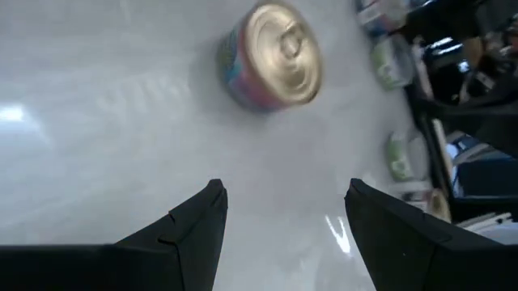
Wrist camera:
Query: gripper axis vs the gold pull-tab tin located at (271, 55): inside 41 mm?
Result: No
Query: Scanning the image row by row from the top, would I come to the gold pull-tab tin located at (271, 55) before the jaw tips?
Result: Yes
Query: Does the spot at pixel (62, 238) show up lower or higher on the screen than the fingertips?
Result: Lower
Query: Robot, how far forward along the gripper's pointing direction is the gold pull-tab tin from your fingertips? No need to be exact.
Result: 114 mm
